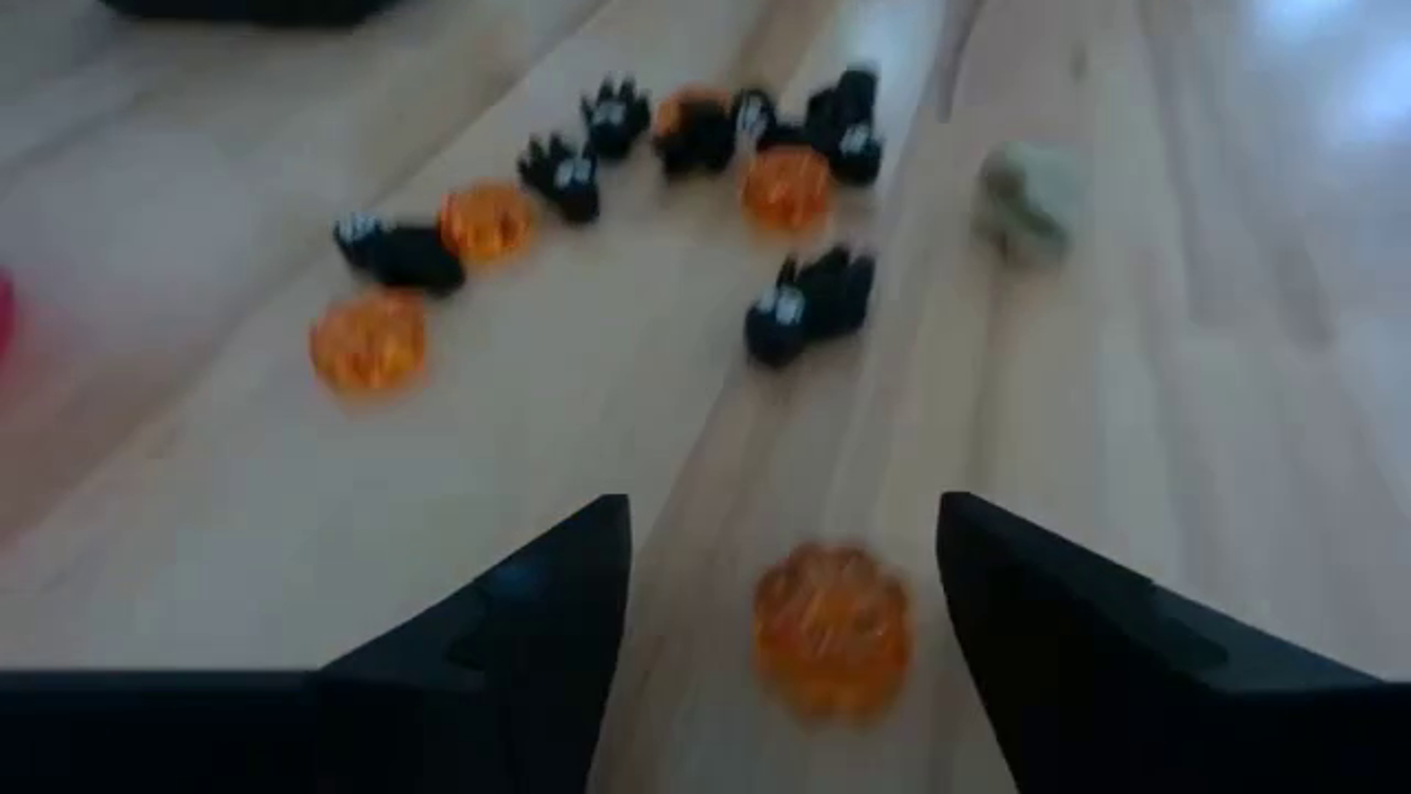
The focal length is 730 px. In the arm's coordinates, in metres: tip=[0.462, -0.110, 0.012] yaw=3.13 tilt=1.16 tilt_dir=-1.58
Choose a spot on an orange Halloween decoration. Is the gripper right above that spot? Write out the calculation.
Orange Halloween decoration: pixel (830, 605)
Spot straight below the gripper: (776, 571)
Offset right in the image ≈ 0.008 m
Offset up in the image ≈ -0.007 m
Image right, in the arm's axes = (cos(yaw), sin(yaw)) = (cos(3.13), sin(3.13)) = (-1.000, 0.012)
Image up, in the arm's axes = (-sin(yaw), cos(yaw)) = (-0.012, -1.000)
Move = offset right × image right + offset up × image up = 0.008 × (-1.000, 0.012) + (-0.007) × (-0.012, -1.000) = (-0.008, 0.007) m
Target = tip + move = (0.462, -0.110) + (-0.008, 0.007) = (0.454, -0.103) m
Length of the move = √((-0.008)² + 0.007²) = 0.011 m
Lined up (within 0.02 m)? 0.011 < 0.02, so yes
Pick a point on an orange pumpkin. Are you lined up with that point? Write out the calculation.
Orange pumpkin: pixel (488, 212)
Spot straight below the gripper: (776, 571)
Offset right in the image ≈ -0.067 m
Offset up in the image ≈ 0.099 m
Image right, in the arm's axes = (cos(yaw), sin(yaw)) = (cos(3.13), sin(3.13)) = (-1.000, 0.012)
Image up, in the arm's axes = (-sin(yaw), cos(yaw)) = (-0.012, -1.000)
Move = offset right × image right + offset up × image up = -0.067 × (-1.000, 0.012) + 0.099 × (-0.012, -1.000) = (0.066, -0.100) m
Target = tip + move = (0.462, -0.110) + (0.066, -0.100) = (0.528, -0.210) m
Length of the move = √(0.066² + (-0.100)²) = 0.120 m
Lined up (within 0.02 m)? 0.120 ≥ 0.02, so no
